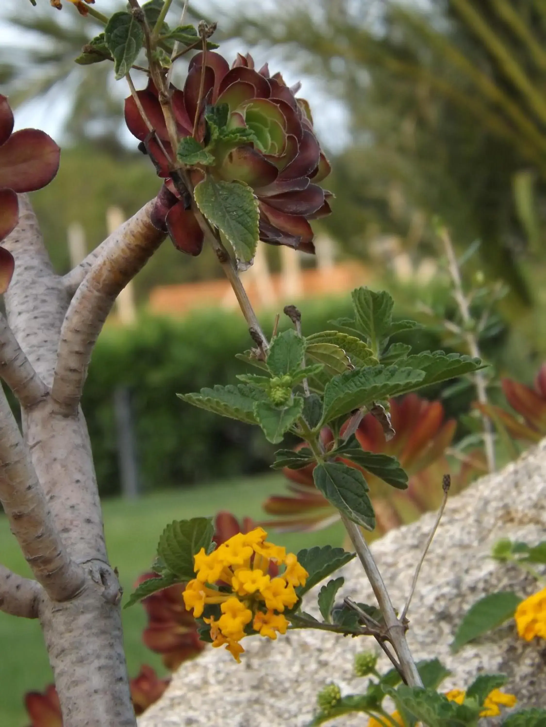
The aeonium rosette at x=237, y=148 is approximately 12.3 cm in width.
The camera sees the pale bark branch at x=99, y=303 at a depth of 81.8 cm.
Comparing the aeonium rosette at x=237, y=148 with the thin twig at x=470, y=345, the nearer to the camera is the aeonium rosette.
